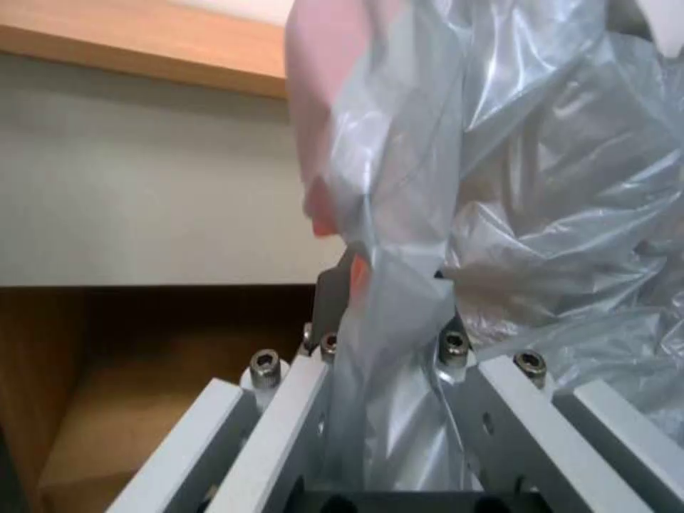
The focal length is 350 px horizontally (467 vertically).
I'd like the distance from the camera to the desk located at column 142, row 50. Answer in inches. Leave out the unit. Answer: 9.0
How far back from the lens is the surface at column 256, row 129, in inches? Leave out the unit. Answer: 11.2
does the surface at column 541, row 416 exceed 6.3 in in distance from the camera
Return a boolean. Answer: false
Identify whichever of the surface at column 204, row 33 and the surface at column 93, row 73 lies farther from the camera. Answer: surface at column 204, row 33
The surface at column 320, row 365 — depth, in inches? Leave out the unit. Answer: 3.5
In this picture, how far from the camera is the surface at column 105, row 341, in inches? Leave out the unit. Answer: 20.9
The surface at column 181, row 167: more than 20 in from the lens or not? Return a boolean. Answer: false
